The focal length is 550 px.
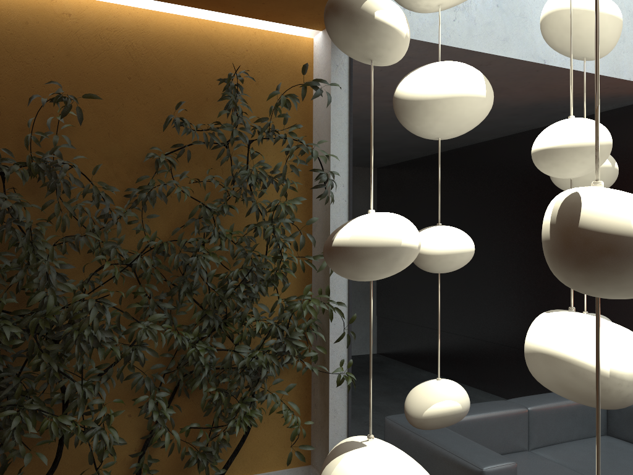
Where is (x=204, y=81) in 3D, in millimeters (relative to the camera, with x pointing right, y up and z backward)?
(-628, 876, -3087)

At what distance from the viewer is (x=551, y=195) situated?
18.6 ft

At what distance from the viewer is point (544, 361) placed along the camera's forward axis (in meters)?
0.51

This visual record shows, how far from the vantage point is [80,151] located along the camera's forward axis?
9.25ft

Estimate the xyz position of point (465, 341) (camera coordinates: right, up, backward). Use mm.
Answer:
(1875, -1308, -6884)

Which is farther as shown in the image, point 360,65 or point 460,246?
point 360,65

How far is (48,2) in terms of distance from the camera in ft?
9.07

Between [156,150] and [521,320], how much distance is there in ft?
15.0

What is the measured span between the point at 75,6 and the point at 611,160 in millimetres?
2891

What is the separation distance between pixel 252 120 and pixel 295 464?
206cm

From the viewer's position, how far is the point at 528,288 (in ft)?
19.5

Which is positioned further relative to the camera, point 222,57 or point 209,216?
point 222,57

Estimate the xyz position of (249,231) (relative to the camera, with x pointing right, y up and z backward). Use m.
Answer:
(-0.36, 0.03, -2.94)

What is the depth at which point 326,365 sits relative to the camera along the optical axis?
3.14 meters

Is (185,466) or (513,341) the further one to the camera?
(513,341)

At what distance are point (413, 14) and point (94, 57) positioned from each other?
1873 millimetres

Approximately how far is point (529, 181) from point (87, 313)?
4961 millimetres

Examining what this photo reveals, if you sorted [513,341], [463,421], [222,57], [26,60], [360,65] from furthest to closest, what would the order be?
[513,341], [360,65], [463,421], [222,57], [26,60]

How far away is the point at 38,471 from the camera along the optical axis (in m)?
2.72

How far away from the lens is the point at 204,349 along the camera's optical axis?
111 inches

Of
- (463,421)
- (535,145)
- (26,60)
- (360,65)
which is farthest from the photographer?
(360,65)

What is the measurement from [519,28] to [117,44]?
260cm

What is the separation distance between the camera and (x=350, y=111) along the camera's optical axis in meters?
3.17
